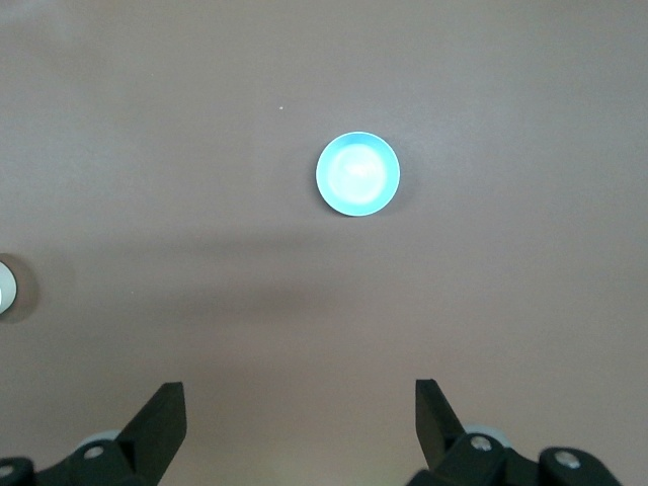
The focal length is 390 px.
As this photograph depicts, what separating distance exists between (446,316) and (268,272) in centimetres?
29.3

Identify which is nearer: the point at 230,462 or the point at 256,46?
the point at 256,46

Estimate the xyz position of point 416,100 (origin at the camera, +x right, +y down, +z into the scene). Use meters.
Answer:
(0.134, -0.214, 0.581)

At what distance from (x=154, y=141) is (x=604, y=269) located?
73.1 centimetres

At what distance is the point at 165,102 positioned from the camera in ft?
1.955

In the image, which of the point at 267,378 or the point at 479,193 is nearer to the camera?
the point at 479,193

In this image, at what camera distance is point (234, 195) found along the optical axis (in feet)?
2.014

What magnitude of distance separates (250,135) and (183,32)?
0.178m

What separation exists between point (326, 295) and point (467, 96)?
0.370 metres

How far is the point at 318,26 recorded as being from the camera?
0.570 m

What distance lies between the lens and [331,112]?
58.9cm

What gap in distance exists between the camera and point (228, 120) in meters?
0.596

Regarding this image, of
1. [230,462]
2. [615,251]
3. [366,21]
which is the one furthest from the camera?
[230,462]

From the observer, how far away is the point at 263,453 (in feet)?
2.233

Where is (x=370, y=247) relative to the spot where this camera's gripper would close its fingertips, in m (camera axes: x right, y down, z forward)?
(0.079, -0.055, 0.454)

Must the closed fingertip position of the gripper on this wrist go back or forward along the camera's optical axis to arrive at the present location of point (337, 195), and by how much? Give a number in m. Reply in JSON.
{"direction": "forward", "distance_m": 0.435}

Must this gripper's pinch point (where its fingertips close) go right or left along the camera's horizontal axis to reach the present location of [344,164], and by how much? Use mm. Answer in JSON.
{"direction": "right", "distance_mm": 38}

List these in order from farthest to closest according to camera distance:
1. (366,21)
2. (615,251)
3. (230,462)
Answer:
(230,462)
(615,251)
(366,21)

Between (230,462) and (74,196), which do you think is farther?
(230,462)

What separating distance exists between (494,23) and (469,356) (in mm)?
509

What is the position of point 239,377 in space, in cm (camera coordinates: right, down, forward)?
(-14.7, 22.4, 66.0)

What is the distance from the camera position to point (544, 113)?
1.889ft

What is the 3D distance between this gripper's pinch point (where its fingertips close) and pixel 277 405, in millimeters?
550

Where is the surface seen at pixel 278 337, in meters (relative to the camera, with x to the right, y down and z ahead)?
(-0.079, 0.154, 0.647)

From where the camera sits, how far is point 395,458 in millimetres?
672

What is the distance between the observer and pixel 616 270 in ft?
1.992

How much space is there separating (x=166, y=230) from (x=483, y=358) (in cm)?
55.5
